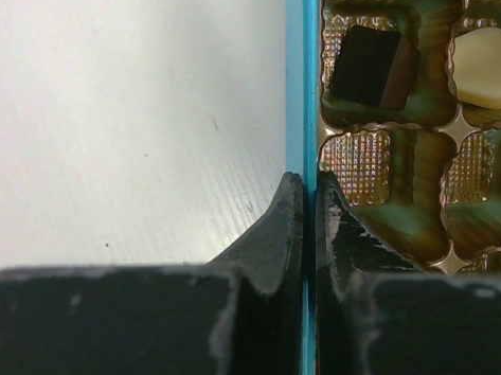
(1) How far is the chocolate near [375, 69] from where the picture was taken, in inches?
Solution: 8.1 in
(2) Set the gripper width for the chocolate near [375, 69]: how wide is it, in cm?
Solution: 3.8 cm
